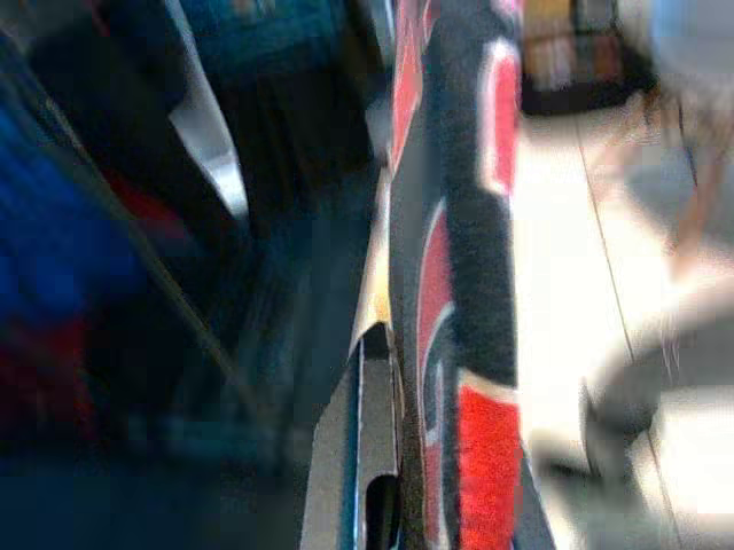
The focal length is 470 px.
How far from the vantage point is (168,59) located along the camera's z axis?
827 millimetres

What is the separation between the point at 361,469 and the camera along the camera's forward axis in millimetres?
65

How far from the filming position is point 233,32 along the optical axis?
2.970 ft

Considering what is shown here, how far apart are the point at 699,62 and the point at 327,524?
3.464ft

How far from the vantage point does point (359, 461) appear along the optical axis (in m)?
0.067

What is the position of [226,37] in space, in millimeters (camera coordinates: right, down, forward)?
(-276, -459, 904)

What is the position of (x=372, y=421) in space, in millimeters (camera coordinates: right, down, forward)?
(1, 23, 70)

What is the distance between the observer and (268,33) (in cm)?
94.4

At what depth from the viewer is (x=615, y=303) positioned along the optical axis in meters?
0.864

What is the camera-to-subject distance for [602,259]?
925 millimetres

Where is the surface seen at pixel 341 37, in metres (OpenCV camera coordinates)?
(-0.060, -0.528, 1.041)

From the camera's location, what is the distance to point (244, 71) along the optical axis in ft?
3.225

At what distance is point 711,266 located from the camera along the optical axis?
0.814 m
